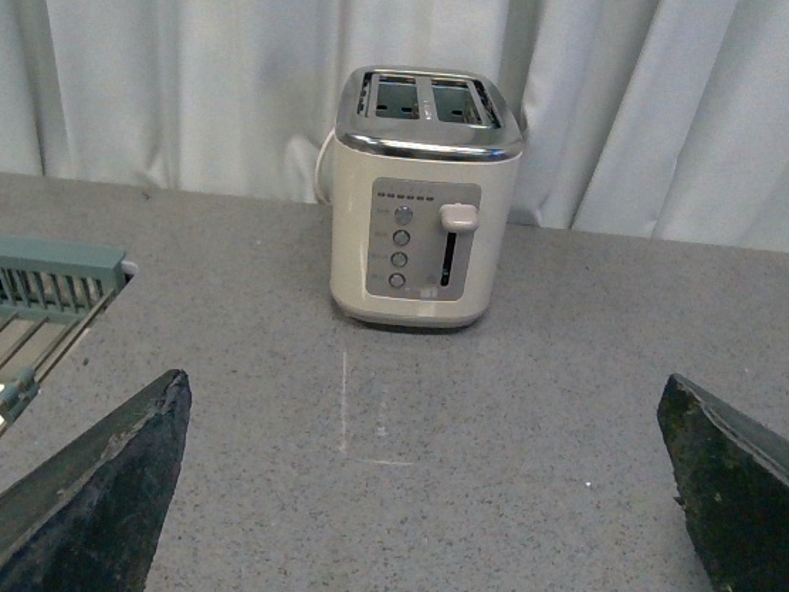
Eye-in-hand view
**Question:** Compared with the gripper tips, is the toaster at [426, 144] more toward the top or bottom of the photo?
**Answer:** top

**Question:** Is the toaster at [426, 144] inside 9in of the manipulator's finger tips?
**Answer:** no

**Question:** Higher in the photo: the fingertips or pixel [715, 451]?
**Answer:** the fingertips

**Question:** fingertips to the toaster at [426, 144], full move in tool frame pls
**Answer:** right 1.3in / down 2.0in / forward 13.2in

